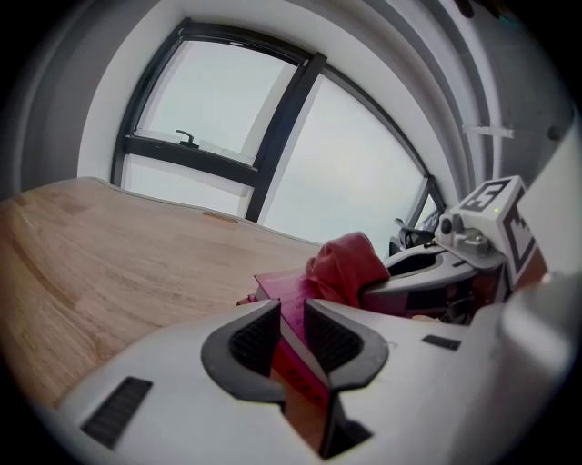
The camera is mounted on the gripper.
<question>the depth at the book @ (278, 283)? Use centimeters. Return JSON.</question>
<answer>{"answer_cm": 13.7}</answer>
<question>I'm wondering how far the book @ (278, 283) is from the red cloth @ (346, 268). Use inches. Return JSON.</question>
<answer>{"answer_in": 2.7}</answer>
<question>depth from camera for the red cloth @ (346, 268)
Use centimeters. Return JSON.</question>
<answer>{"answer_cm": 11.4}</answer>
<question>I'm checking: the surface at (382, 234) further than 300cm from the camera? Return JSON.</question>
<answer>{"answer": false}</answer>
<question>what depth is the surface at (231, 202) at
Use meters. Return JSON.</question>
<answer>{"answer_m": 0.773}</answer>
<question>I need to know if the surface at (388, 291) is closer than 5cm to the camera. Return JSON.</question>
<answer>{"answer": false}</answer>
